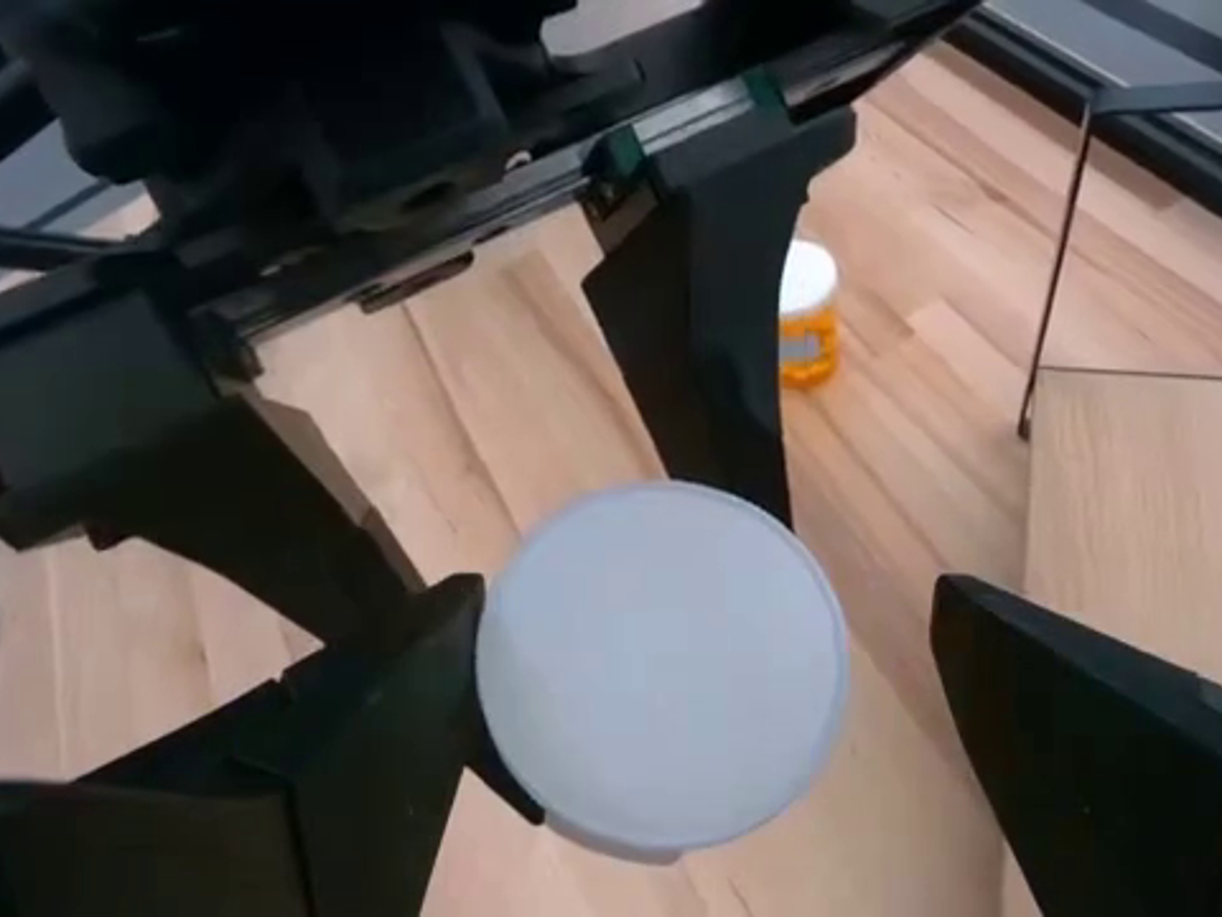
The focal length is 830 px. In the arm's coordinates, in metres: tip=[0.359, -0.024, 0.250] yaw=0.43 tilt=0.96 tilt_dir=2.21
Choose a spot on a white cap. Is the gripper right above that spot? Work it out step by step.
White cap: pixel (660, 640)
Where the gripper would land: (718, 603)
Offset right in the image ≈ -0.006 m
Offset up in the image ≈ -0.008 m
Image right, in the arm's axes = (cos(yaw), sin(yaw)) = (cos(0.43), sin(0.43)) = (0.909, 0.417)
Image up, in the arm's axes = (-sin(yaw), cos(yaw)) = (-0.417, 0.909)
Move = offset right × image right + offset up × image up = -0.006 × (0.909, 0.417) + (-0.008) × (-0.417, 0.909) = (-0.002, -0.010) m
New position = tip + move = (0.359, -0.024) + (-0.002, -0.010) = (0.357, -0.034) m
Length of the move = √((-0.002)² + (-0.010)²) = 0.010 m
Lined up (within 0.02 m)? 0.010 < 0.02, so yes
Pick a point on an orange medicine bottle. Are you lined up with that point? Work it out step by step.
Orange medicine bottle: pixel (808, 322)
Where the gripper would land: (718, 603)
Offset right in the image ≈ 0.011 m
Offset up in the image ≈ 0.219 m
Image right, in the arm's axes = (cos(yaw), sin(yaw)) = (cos(0.43), sin(0.43)) = (0.909, 0.417)
Image up, in the arm's axes = (-sin(yaw), cos(yaw)) = (-0.417, 0.909)
Move = offset right × image right + offset up × image up = 0.011 × (0.909, 0.417) + 0.219 × (-0.417, 0.909) = (-0.081, 0.204) m
New position = tip + move = (0.359, -0.024) + (-0.081, 0.204) = (0.278, 0.180) m
Length of the move = √((-0.081)² + 0.204²) = 0.219 m
Lined up (within 0.02 m)? 0.219 ≥ 0.02, so no
